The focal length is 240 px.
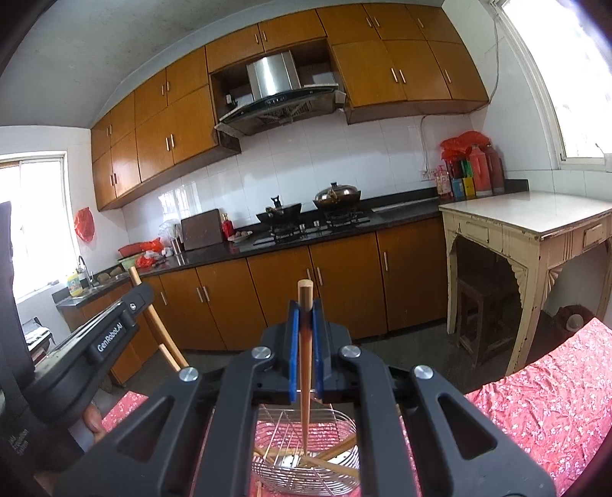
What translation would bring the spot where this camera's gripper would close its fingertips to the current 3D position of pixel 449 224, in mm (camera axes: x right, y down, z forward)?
(724, -164, 892)

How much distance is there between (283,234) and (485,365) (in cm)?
139.1

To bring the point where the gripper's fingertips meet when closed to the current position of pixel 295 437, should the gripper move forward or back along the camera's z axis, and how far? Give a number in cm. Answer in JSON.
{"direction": "forward", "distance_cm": 15.1}

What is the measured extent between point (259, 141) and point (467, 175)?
1.61 meters

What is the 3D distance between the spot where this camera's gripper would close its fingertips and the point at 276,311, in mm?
1309

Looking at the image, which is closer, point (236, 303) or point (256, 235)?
point (236, 303)

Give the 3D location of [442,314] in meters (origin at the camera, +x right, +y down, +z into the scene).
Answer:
(0.867, 0.408, 1.267)

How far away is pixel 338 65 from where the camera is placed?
115.3 centimetres

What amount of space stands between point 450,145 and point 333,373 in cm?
189.1

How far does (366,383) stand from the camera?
61 mm

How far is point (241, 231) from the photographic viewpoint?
5.982ft

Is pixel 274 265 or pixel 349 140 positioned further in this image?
pixel 349 140

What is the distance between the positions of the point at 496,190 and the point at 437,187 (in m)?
0.47

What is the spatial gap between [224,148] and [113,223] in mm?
1588

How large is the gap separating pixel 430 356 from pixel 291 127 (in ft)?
5.95

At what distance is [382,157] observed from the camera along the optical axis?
1.60 m

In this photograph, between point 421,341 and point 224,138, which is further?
point 224,138

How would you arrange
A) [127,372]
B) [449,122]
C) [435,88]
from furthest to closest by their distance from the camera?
1. [449,122]
2. [127,372]
3. [435,88]

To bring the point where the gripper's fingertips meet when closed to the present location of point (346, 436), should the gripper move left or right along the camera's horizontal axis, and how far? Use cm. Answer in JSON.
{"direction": "right", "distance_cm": 6.1}

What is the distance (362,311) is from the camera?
1319mm

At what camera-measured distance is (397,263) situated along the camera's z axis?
4.003 ft

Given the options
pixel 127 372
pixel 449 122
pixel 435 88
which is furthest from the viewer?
pixel 449 122

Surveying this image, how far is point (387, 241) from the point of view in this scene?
1.20 meters

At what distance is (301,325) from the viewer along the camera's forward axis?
11.3cm

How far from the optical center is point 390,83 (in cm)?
113.8

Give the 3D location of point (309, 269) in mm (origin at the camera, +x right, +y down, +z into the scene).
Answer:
(22, 110, 1290)

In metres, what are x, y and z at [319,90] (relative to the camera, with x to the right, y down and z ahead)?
(0.087, -0.939, 1.162)
